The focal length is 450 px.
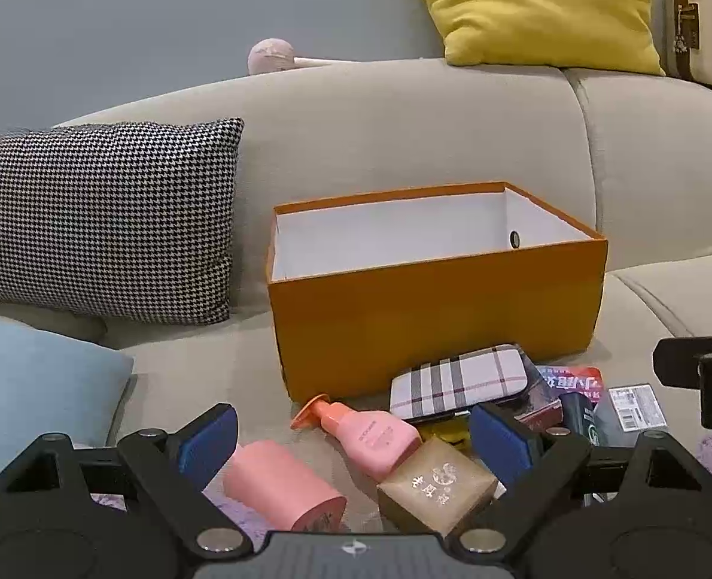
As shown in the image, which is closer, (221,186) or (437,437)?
(437,437)

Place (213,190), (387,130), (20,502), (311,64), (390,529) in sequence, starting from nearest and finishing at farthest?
(20,502) < (390,529) < (213,190) < (387,130) < (311,64)

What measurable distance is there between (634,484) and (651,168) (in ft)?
2.23

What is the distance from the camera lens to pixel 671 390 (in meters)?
0.33

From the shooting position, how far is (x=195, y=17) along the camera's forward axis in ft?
2.06

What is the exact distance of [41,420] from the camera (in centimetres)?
28.2

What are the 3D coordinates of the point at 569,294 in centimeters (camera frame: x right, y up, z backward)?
(19.1, -0.4, -37.0)

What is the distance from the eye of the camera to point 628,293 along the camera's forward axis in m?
0.48

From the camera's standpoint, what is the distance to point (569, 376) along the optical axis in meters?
0.35

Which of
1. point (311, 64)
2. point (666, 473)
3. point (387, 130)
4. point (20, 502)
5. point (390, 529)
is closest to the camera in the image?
point (20, 502)

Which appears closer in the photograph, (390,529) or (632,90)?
(390,529)

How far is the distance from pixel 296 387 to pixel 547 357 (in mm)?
237

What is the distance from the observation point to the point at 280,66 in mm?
657

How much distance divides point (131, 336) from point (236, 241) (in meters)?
0.18

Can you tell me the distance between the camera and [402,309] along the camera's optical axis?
36.2cm

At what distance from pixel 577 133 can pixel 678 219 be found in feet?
0.73

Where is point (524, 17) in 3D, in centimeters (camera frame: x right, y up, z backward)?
(24.6, 39.7, -53.5)

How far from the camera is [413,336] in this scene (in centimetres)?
37.4

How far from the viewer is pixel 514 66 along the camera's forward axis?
0.58m

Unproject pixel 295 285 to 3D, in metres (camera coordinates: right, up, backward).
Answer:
(-0.046, 0.003, -0.336)

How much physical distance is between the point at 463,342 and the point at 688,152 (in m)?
0.56

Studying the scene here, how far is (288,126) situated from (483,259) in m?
0.34

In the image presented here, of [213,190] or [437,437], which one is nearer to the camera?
[437,437]
